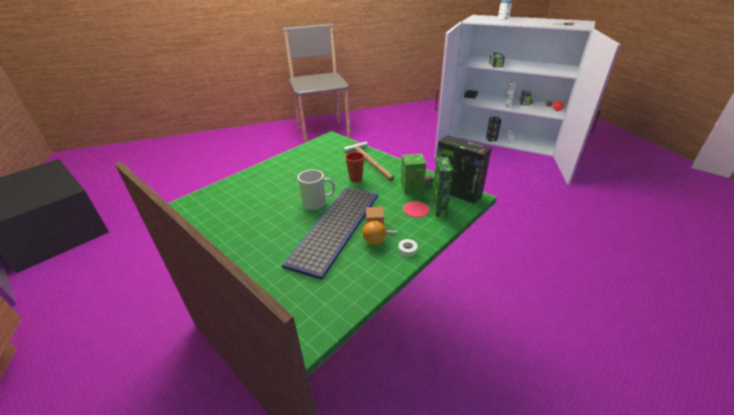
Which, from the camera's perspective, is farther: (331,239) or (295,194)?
(295,194)

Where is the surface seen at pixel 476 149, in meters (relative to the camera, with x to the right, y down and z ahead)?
(0.356, -0.190, 1.179)

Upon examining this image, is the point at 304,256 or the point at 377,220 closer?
the point at 304,256

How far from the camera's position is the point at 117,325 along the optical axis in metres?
1.657

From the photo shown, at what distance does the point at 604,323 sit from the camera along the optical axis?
1.597m

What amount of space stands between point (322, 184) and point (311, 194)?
52 millimetres

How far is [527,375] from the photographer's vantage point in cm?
141.7

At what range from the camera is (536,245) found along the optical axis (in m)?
2.017

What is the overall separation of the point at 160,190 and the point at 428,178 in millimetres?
2096

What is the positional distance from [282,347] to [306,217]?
1.817 feet

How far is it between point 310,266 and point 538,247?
4.861 feet

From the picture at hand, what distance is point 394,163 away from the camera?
1510 mm

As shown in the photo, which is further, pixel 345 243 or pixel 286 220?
pixel 286 220

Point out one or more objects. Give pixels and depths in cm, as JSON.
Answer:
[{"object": "hammer", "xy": [369, 159], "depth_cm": 150.0}, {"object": "box", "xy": [466, 166], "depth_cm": 121.2}, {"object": "mug", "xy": [313, 189], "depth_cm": 121.8}]

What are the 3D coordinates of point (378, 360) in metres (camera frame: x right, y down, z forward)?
(0.048, 0.627, 1.486)

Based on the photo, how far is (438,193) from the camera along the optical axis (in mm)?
1154

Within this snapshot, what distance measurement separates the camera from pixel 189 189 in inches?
101.31

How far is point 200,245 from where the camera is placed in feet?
2.729
